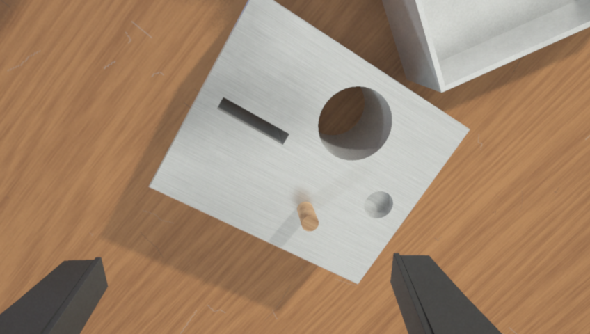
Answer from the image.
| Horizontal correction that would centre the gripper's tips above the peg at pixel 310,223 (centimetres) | 3.1 cm |
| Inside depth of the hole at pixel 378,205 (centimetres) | 0.6 cm |
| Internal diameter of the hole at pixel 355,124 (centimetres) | 3.0 cm |
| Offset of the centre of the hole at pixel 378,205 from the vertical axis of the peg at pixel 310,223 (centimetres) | 3.2 cm |
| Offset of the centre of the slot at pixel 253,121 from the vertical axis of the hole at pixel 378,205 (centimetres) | 6.5 cm |
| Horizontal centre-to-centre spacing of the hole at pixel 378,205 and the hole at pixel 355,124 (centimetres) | 3.8 cm |
